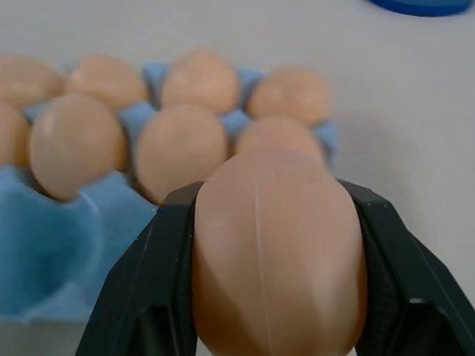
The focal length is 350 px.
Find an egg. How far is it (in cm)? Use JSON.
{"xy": [274, 259], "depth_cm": 6.3}
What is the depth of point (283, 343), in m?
0.06
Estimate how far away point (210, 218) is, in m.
0.07
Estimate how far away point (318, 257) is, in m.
0.06
